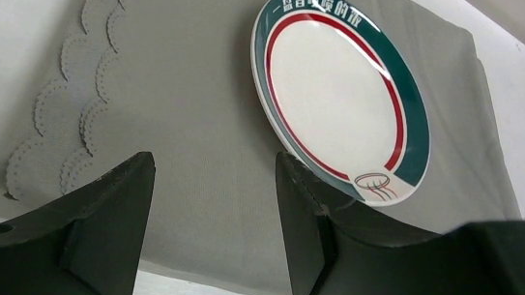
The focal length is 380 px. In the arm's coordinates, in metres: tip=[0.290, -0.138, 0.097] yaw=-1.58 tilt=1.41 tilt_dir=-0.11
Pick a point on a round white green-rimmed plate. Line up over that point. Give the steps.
Round white green-rimmed plate: pixel (340, 97)
Going straight down, the gripper lands at: (148, 210)
Gap right in the image ≈ 0.160 m
Gap up in the image ≈ 0.118 m
Image right, in the arm's axes = (cos(yaw), sin(yaw)) = (cos(-1.58), sin(-1.58)) = (-0.009, -1.000)
Image up, in the arm's axes = (-sin(yaw), cos(yaw)) = (1.000, -0.009)
Move = gap right × image right + gap up × image up = 0.160 × (-0.009, -1.000) + 0.118 × (1.000, -0.009) = (0.117, -0.161) m
Goal = tip + move = (0.290, -0.138) + (0.117, -0.161) = (0.407, -0.299) m
Length of the move = √(0.117² + (-0.161)²) = 0.199 m
Lined up already (within 0.02 m)? 0.199 ≥ 0.02, so no
